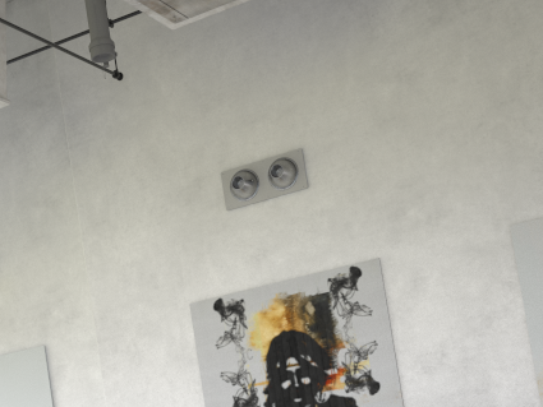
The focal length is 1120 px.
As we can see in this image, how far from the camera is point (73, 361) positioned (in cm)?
1444

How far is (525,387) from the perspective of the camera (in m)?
11.7

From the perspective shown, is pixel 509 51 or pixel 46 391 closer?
pixel 509 51

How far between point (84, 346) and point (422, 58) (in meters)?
5.45

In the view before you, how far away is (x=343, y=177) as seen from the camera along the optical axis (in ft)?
42.1

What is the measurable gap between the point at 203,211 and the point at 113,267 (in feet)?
4.55

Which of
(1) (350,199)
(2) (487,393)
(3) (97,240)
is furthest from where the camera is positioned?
(3) (97,240)

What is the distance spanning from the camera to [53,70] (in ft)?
50.0

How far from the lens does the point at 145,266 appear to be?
13700 mm

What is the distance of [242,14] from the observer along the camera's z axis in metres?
13.7

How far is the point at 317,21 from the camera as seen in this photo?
13.3 m

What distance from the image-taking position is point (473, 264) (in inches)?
476

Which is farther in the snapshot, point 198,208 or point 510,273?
point 198,208

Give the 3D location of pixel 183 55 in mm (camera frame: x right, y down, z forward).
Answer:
(-1070, -1733, 13922)

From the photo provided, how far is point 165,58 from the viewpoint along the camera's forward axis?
14.0 m

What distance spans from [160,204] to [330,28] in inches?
110

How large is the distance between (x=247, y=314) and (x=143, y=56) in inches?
137

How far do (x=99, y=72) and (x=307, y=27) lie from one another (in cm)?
276

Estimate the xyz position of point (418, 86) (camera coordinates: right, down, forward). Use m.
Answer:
(1.54, -1.20, 12.67)

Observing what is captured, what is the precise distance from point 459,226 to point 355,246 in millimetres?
1137

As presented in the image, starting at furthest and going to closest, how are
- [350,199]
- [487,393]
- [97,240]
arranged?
[97,240]
[350,199]
[487,393]

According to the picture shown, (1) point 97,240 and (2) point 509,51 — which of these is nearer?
(2) point 509,51

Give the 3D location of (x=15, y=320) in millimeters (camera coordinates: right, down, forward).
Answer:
(-3432, 1539, 14900)
